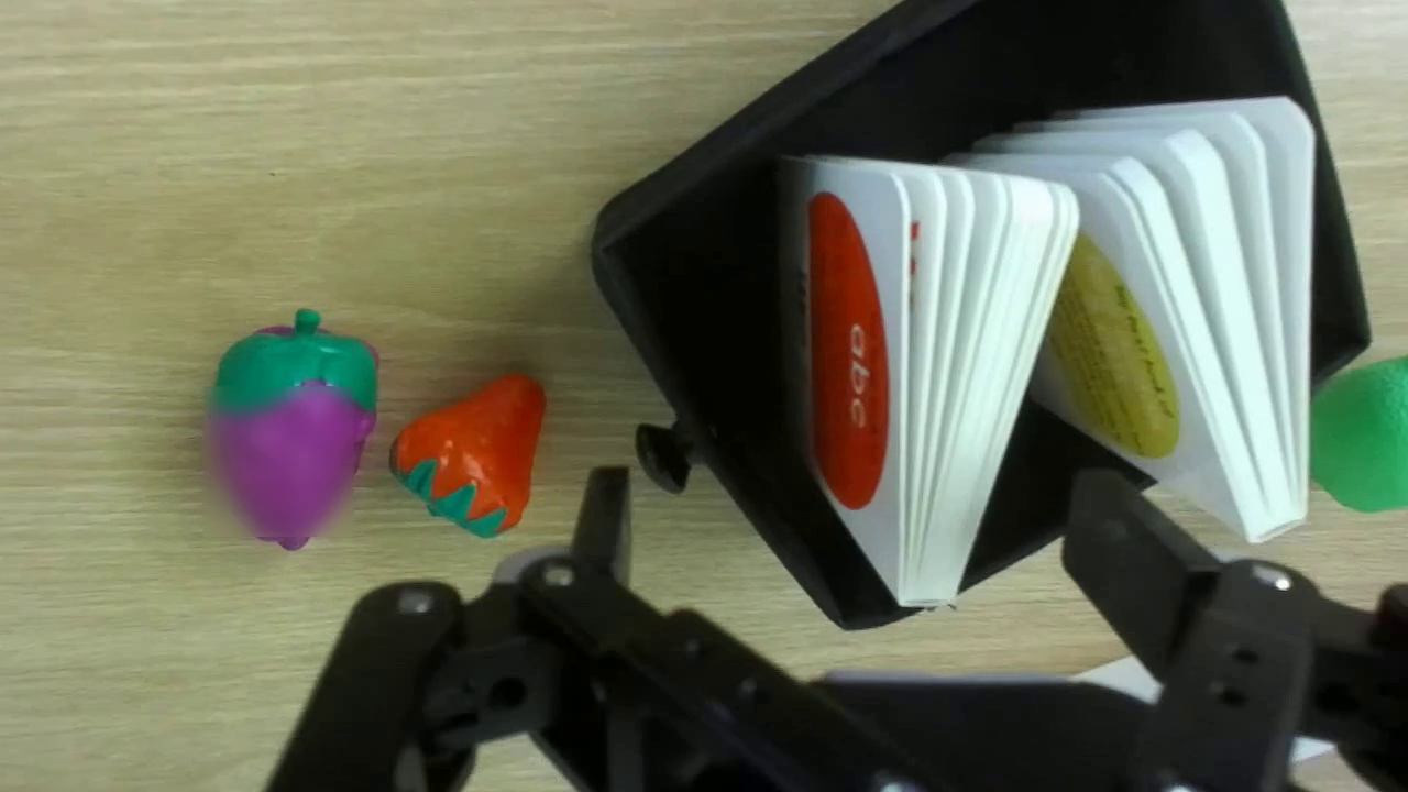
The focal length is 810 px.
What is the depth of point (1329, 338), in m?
0.221
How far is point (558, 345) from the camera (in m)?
0.268
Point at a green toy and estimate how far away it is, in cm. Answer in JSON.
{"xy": [1361, 399], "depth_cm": 27.2}
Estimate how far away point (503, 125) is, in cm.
24.3
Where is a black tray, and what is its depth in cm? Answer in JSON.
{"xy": [960, 67], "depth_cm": 24.6}
